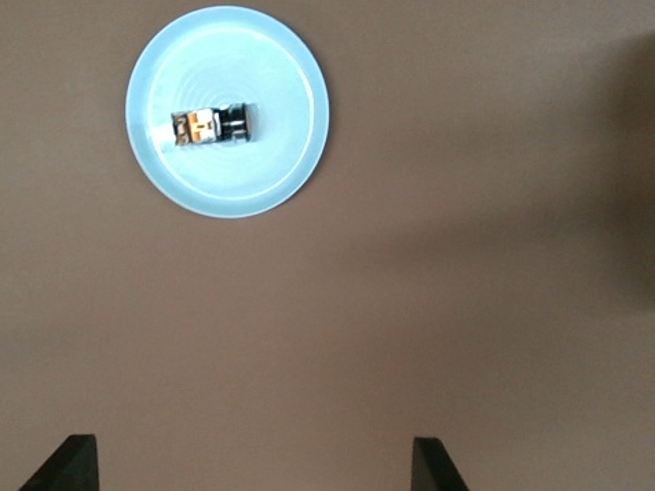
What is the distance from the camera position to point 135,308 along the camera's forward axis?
53.4 cm

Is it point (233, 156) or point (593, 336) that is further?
point (593, 336)

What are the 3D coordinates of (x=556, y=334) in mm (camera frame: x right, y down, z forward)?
(227, 90, 544)

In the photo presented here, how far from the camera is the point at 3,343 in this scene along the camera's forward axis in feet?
1.77

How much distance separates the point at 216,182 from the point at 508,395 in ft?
1.20

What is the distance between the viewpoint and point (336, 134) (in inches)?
19.71

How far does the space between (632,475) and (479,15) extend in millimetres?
494

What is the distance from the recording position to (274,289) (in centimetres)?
53.1

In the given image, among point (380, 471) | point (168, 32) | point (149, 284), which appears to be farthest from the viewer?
point (380, 471)

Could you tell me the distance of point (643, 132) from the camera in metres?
0.50

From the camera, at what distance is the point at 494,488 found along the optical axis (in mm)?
581

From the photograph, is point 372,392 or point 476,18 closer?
point 476,18

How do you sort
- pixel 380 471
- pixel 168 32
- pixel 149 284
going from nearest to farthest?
1. pixel 168 32
2. pixel 149 284
3. pixel 380 471

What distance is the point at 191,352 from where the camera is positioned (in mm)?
545

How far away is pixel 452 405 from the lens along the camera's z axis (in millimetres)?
560

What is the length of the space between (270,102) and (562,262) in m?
0.32

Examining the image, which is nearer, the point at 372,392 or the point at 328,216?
the point at 328,216

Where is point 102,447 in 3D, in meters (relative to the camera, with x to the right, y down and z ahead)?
(-0.251, 0.226, 0.568)

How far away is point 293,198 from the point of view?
0.51 metres

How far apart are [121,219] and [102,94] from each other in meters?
0.12

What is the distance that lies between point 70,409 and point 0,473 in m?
0.13

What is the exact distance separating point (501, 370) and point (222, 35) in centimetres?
42.2

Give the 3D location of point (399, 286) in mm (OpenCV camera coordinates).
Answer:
(70, 41, 532)
